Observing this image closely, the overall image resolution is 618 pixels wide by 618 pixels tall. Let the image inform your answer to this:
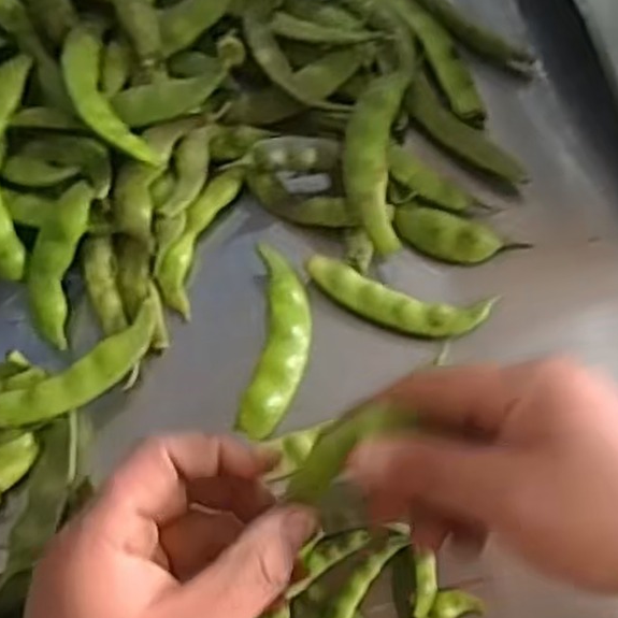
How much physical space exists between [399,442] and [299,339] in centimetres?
12.4

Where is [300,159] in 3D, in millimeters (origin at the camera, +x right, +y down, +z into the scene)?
(-3, -72, 419)

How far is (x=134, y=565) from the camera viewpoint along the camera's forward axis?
26.9 cm

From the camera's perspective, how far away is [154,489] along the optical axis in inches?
11.09

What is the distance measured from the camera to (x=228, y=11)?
0.444m

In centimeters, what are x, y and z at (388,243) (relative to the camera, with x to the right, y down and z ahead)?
(3.8, -3.0, 39.8)

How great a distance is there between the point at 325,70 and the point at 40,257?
0.170 metres

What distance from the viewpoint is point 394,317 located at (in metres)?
0.391

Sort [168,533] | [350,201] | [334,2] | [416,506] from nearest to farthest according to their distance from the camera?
1. [416,506]
2. [168,533]
3. [350,201]
4. [334,2]

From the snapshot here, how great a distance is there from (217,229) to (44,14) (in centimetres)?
13.3

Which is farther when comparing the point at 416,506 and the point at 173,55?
the point at 173,55

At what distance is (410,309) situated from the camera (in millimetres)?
392

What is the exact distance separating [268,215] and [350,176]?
0.156ft

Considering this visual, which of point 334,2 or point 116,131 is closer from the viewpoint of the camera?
point 116,131

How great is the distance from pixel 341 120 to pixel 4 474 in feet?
0.757

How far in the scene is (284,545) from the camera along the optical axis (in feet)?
0.918

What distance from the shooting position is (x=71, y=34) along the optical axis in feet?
1.436

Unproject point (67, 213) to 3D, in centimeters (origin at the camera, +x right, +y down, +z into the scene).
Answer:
(-11.0, -4.2, 40.3)

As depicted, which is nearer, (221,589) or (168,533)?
(221,589)

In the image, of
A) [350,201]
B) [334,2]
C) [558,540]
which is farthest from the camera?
[334,2]

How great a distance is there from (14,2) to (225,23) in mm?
100

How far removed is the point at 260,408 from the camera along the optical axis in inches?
15.00

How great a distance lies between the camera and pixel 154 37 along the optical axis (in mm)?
429
